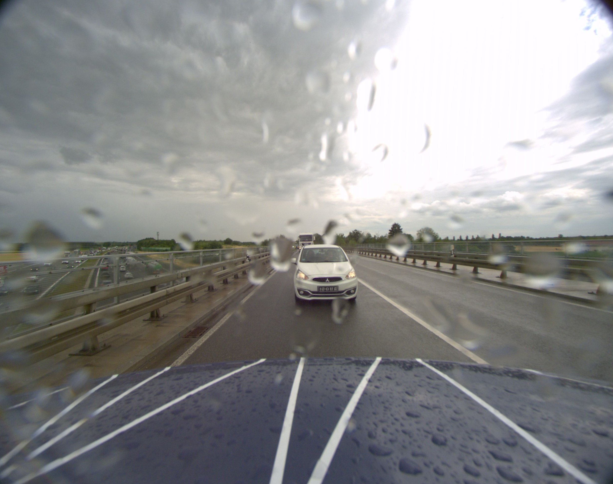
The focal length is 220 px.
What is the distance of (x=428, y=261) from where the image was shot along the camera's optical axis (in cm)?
1266

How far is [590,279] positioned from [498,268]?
2624 millimetres

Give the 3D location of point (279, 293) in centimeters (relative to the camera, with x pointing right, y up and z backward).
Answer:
(-94, -175, -765)

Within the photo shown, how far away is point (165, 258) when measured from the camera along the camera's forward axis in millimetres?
6314

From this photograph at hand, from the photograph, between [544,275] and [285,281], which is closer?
[544,275]

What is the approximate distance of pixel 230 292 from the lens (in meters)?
7.65

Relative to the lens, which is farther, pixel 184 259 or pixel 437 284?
pixel 437 284

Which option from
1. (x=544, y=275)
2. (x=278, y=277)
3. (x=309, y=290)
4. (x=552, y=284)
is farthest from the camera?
(x=278, y=277)

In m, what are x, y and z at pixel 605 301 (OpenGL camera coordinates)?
(7.09, -1.41, -5.42)

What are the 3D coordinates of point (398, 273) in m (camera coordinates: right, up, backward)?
(4.65, -1.59, -11.44)

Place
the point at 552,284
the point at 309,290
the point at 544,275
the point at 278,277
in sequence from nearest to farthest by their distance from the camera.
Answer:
the point at 309,290 < the point at 544,275 < the point at 552,284 < the point at 278,277

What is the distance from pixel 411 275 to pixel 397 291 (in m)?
3.90

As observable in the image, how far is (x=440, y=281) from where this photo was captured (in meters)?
9.03

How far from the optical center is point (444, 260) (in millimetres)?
11278

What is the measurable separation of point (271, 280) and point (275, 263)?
811 cm

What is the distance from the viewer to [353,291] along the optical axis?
5.84 metres

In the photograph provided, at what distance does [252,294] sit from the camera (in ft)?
24.5

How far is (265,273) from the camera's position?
1245 cm

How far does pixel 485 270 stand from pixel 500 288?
1520 mm

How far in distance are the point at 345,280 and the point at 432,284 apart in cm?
442

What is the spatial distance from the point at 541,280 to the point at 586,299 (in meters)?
1.02

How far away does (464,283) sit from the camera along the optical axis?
8.47 metres
